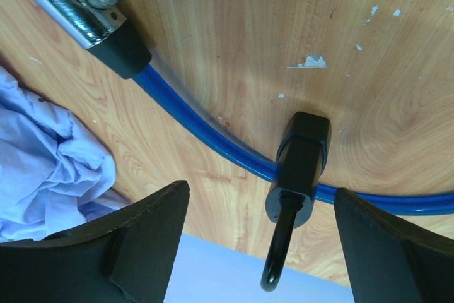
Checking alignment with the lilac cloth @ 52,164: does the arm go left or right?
Left, no doubt.
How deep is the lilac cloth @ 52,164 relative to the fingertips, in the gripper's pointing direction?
The lilac cloth @ 52,164: 8.0 cm.
